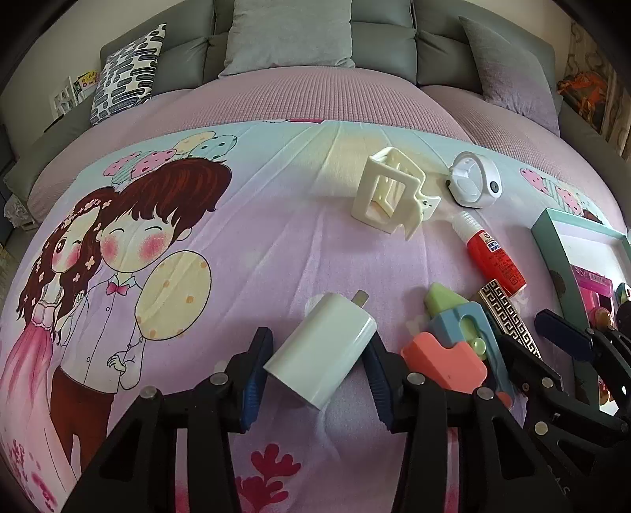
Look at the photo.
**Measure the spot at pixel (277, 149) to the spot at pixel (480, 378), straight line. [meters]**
0.25

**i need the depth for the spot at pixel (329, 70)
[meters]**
0.46

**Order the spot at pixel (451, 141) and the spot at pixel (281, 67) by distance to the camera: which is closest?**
spot at pixel (451, 141)

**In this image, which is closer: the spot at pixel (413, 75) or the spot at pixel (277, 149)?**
spot at pixel (277, 149)

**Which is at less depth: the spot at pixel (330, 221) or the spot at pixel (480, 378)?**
spot at pixel (480, 378)

